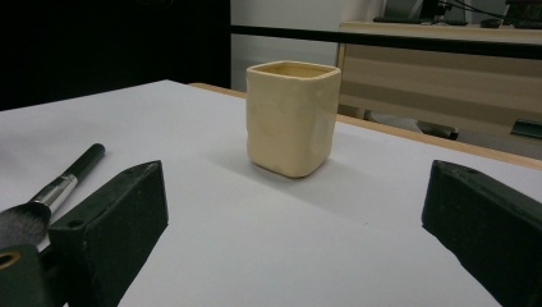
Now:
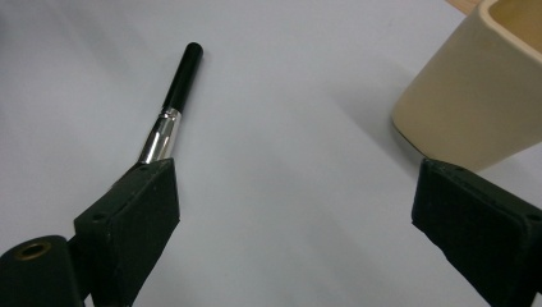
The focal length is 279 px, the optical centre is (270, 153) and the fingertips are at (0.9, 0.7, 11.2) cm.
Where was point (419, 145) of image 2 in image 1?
[277, 169]
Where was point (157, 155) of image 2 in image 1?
[48, 198]
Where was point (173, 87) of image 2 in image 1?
[75, 163]
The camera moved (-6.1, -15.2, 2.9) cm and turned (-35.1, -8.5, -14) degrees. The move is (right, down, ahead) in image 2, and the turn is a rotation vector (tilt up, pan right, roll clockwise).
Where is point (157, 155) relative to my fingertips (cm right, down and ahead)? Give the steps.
Same point in image 1: (48, 198)
Lens distortion: small
With the camera's turn undone = (48, 198) rotated by (35.1, 8.5, 14) degrees = (99, -33)
Parallax in y = -33 - 155 = -188 px
Pixels from centre = -33 - 153 = -186 px
Depth = (focal length * move down - pixels from centre * move ahead) / parallax = (279 * (-15.2) - (-186) * 2.9) / (-188) = (-4240.8 - (-539.4)) / (-188) = -3701.4 / (-188) = 19.7 cm
Right of the camera = (x - centre x) * depth / focal length = (157 - 270) * 19.7 / 279 = -8.0 cm
Down from the camera = (y - centre y) * depth / focal length = (155 - 153) * 19.7 / 279 = 0.1 cm
Offset = (right, down, depth) - fingertips = (-8.0, 0.1, 19.7) - (0.9, 0.7, 11.2) = (-8.9, -0.6, 8.5) cm
If I closed now, would that point be between the fingertips? no
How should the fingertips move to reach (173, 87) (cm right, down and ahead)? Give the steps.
Same point in image 1: (75, 163)
Lens distortion: small
With the camera's turn undone = (75, 163) rotated by (35.1, 8.5, 14) degrees = (121, -73)
Parallax in y = -73 - 87 = -160 px
Pixels from centre = -73 - 153 = -226 px
Depth = (focal length * move down - pixels from centre * move ahead) / parallax = (279 * (-15.2) - (-226) * 2.9) / (-160) = (-4240.8 - (-655.4)) / (-160) = -3585.4 / (-160) = 22.4 cm
Right of the camera = (x - centre x) * depth / focal length = (173 - 270) * 22.4 / 279 = -7.8 cm
Down from the camera = (y - centre y) * depth / focal length = (87 - 153) * 22.4 / 279 = -5.3 cm
Offset = (right, down, depth) - fingertips = (-7.8, -5.3, 22.4) - (0.9, 0.7, 11.2) = (-8.7, -6.0, 11.2) cm
If I closed now, would that point be between the fingertips? no
